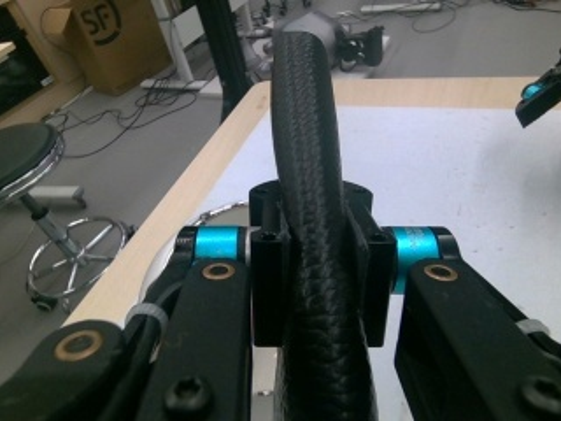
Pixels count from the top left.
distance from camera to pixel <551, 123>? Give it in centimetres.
~41.6cm
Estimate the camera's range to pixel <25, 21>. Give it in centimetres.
~204.3cm
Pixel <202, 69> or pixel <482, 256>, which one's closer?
pixel <482, 256>
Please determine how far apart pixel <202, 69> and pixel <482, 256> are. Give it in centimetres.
~225.2cm
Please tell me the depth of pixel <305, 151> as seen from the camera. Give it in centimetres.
~11.2cm
